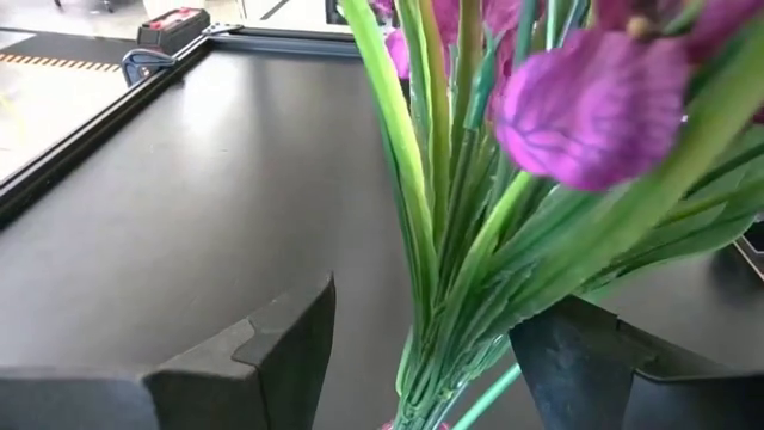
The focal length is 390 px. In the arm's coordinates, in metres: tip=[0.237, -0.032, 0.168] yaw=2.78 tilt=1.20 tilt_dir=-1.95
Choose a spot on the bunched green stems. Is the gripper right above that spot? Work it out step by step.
Bunched green stems: pixel (448, 240)
Spot straight below the gripper: (421, 286)
Error right in the image ≈ 0.004 m
Error up in the image ≈ -0.007 m, ignoring height (the point only appears above the landing spot because of the viewpoint)
Image right, in the arm's axes = (cos(yaw), sin(yaw)) = (cos(2.78), sin(2.78)) = (-0.935, 0.354)
Image up, in the arm's axes = (-sin(yaw), cos(yaw)) = (-0.354, -0.935)
Move = error right × image right + error up × image up = 0.004 × (-0.935, 0.354) + (-0.007) × (-0.354, -0.935) = (-0.001, 0.008) m
Goal = tip + move = (0.237, -0.032) + (-0.001, 0.008) = (0.236, -0.024) m
Length of the move = √((-0.001)² + 0.008²) = 0.008 m
Lined up (within 0.02 m)? 0.008 < 0.02, so yes
